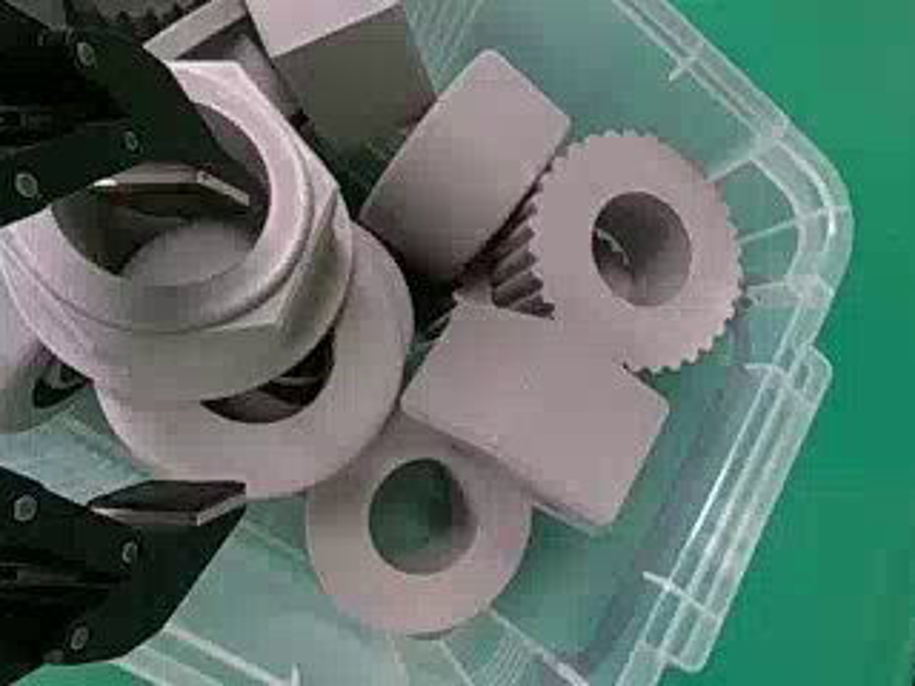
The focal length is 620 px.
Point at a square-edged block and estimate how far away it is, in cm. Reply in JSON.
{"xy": [516, 390], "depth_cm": 19.8}
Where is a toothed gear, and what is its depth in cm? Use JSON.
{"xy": [621, 190], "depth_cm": 26.2}
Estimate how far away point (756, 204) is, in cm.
27.9
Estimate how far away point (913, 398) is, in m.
0.456
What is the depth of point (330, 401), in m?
0.210
